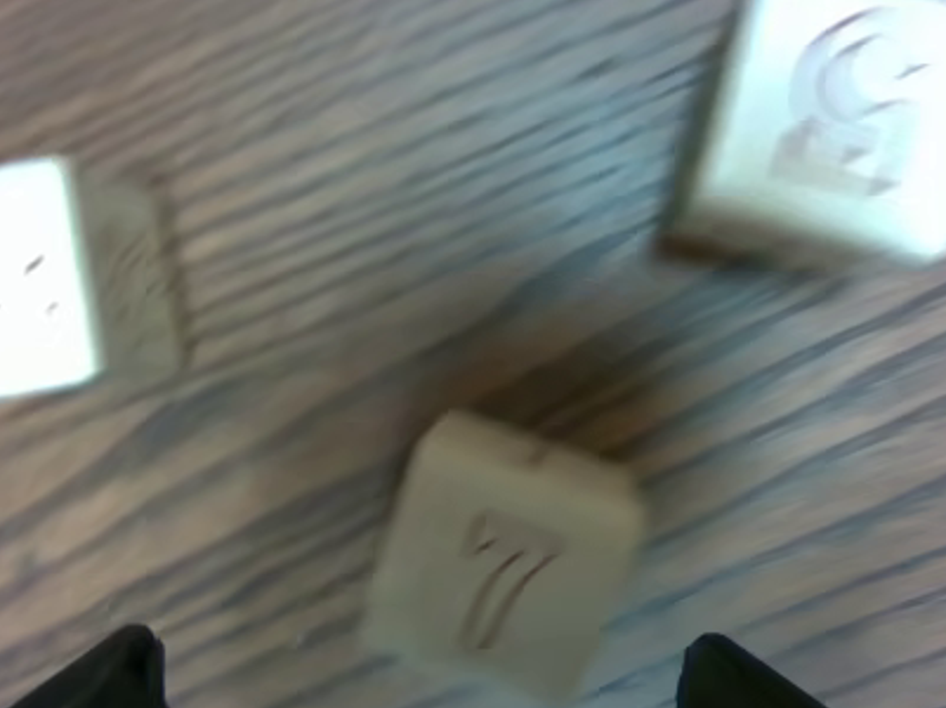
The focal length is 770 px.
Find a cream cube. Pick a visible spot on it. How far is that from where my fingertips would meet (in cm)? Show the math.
Where the fingertips would meet: at (440, 672), depth ~ 9.5 cm
Cream cube: at (27, 279), depth ~ 10.5 cm
Ahead = object depth - fingertip depth = 10.5 - 9.5 = 1.0 cm
Right of the fingertips ~ -5.7 cm
Down from the fingertips ~ -5.0 cm
Total distance = sqrt(ahead**2 + right**2 + down**2) = sqrt(1.0**2 + (-5.7)**2 + (-5.0)**2) = 7.6 cm
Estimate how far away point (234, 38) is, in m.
0.127
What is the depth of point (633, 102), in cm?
12.0
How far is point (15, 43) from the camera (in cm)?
13.3
